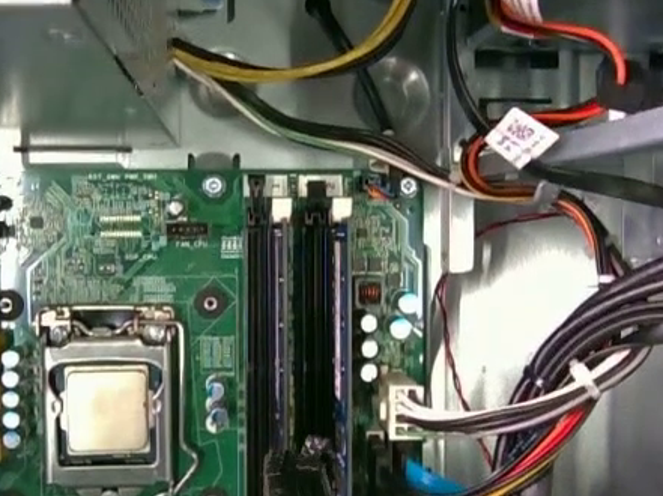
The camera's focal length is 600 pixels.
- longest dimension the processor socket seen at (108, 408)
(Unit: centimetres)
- 6.6 cm
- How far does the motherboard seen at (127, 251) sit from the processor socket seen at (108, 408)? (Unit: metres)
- 0.057 m
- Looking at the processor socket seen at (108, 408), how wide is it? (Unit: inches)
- 1.9 in
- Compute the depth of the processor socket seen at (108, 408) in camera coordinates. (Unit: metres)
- 0.216 m
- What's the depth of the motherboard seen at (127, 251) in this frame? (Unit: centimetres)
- 22.1 cm
